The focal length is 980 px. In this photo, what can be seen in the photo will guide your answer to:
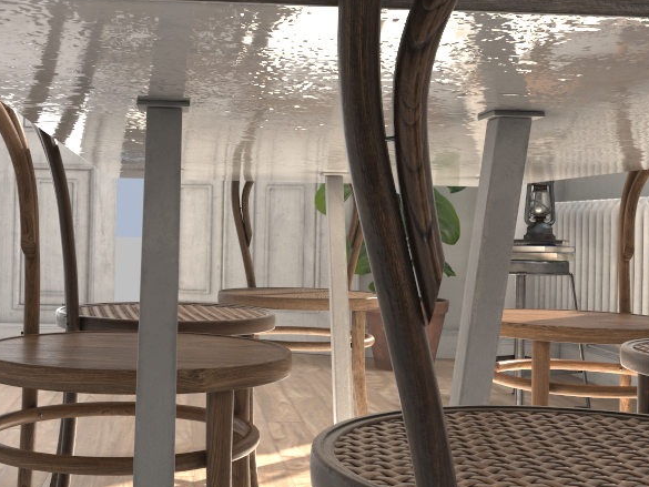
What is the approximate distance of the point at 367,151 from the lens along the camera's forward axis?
22.2 inches

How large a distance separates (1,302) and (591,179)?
2.76 m

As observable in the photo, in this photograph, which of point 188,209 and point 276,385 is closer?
point 276,385

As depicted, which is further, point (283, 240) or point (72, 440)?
point (283, 240)

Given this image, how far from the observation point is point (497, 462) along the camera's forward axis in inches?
30.9

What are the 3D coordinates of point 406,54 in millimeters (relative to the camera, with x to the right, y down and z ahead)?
(46, -106, 554)

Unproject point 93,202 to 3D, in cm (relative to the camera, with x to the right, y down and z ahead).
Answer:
(-111, -20, 466)

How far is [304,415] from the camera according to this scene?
3.28 m

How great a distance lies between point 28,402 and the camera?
4.83 feet

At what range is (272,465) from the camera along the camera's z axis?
8.47 ft

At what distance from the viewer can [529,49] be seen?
0.70 metres

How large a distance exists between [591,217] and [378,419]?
10.3 feet

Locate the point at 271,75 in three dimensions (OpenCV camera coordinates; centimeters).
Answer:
(-5, -14, 83)

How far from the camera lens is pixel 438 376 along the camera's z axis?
14.0 feet

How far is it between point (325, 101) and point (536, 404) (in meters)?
1.07

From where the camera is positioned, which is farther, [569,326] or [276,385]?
[276,385]

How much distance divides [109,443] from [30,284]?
1369 mm

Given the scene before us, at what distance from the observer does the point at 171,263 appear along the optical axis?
37.4 inches

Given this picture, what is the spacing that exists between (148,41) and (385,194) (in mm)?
222

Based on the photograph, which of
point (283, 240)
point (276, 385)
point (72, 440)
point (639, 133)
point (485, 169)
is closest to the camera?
point (485, 169)

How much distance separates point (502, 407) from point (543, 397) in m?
0.93

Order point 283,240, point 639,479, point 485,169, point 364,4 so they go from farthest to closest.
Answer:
1. point 283,240
2. point 485,169
3. point 639,479
4. point 364,4

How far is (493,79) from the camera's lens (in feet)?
2.75
